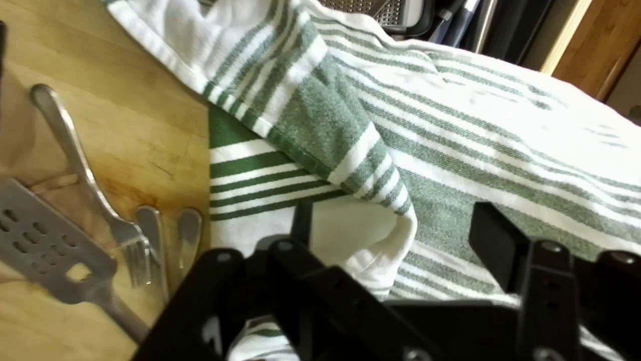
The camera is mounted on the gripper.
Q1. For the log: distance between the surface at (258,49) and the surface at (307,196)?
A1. Approximately 117 mm.

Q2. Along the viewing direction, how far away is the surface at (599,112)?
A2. Approximately 357 mm.

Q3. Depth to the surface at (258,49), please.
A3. Approximately 261 mm.

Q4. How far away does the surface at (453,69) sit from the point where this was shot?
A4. Approximately 342 mm.

